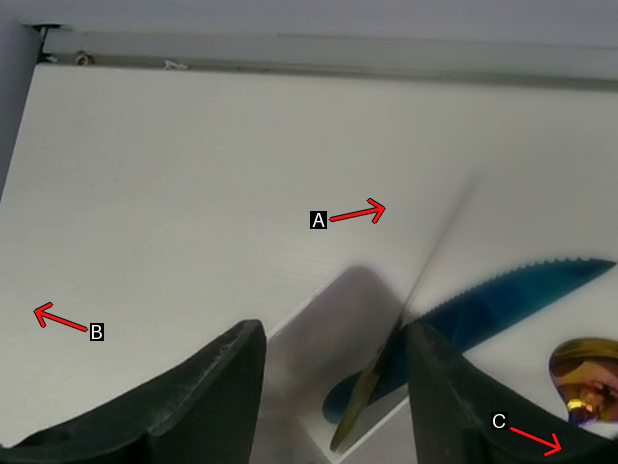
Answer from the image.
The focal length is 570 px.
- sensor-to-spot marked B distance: 15 inches
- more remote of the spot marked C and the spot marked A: the spot marked A
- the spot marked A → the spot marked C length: 11 inches
